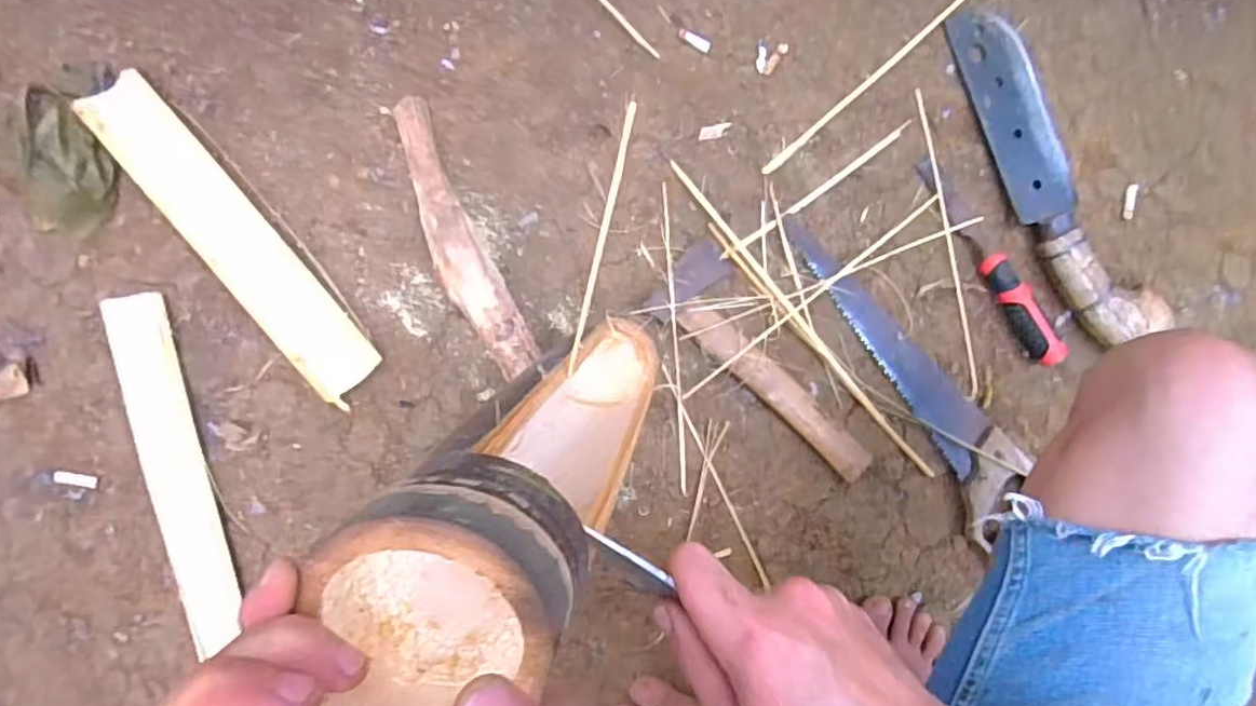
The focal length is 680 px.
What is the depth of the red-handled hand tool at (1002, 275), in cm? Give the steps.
Opposite edges: (926, 159), (1055, 366)
Physical span parallel to the image plane: about 23.9 cm
Span in the image = sqrt((1055 - 926)^2 + (366 - 159)^2) = 244 px
Depth = focal length * physical span / span in the image = 680 * 23.9 / 244 = 66.6 cm
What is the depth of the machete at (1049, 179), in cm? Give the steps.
Opposite edges: (956, 13), (1134, 339)
Physical span parallel to the image plane: about 36.3 cm
Span in the image = sqrt((1134 - 956)^2 + (339 - 13)^2) = 371 px
Depth = focal length * physical span / span in the image = 680 * 36.3 / 371 = 66.5 cm
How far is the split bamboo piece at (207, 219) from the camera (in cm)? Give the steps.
Opposite edges: (105, 88), (362, 383)
Physical span parallel to the image plane: about 36.3 cm
Span in the image = sqrt((362 - 105)^2 + (383 - 88)^2) = 391 px
Depth = focal length * physical span / span in the image = 680 * 36.3 / 391 = 63.1 cm
